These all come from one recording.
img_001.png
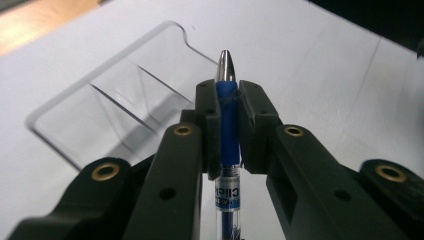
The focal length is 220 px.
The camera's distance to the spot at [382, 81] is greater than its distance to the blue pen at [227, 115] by 236 mm.
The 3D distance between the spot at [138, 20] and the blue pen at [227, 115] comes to 295 mm.
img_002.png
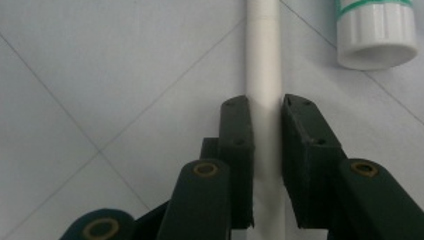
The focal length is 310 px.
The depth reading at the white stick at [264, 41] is 99 mm.
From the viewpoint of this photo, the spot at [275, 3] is 106 mm away.
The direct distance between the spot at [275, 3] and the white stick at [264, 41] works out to 18 mm.
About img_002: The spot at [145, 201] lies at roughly 112 mm from the camera.
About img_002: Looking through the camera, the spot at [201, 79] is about 117 mm away.
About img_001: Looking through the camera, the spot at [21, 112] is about 229 mm away.
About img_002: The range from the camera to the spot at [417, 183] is 101 mm.
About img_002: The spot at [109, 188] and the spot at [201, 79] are 52 mm apart.
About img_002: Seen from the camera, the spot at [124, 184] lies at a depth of 114 mm.
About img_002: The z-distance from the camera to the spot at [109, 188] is 114 mm.
